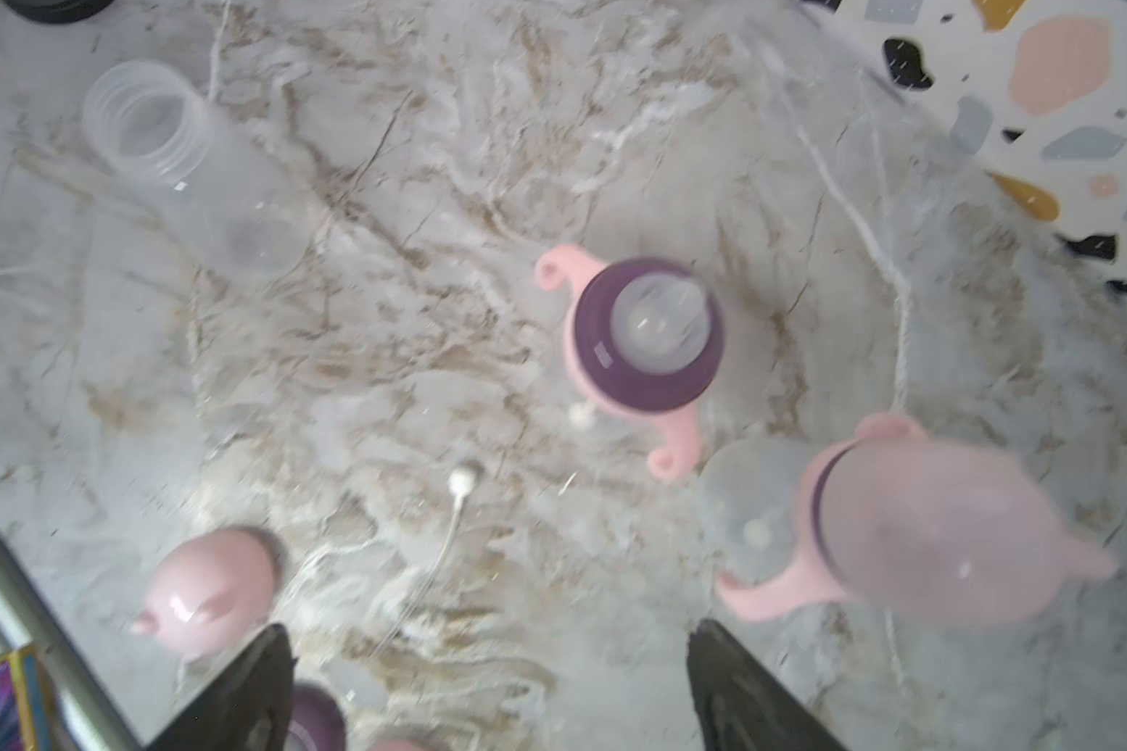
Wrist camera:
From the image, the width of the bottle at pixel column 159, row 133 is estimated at 6 cm.
